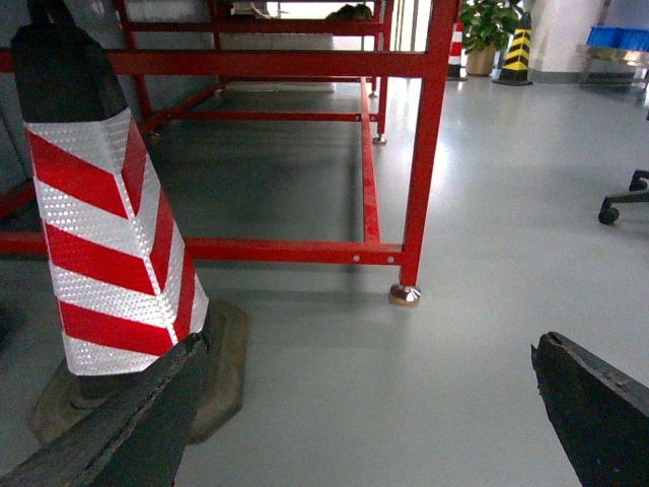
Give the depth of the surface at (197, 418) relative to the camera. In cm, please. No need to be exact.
70 cm
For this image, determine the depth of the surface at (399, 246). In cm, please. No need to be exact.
98 cm
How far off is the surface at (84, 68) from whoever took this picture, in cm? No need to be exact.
52 cm
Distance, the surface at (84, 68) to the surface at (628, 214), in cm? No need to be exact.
169 cm
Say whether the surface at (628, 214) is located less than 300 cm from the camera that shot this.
Yes
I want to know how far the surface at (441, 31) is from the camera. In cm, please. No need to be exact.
69 cm
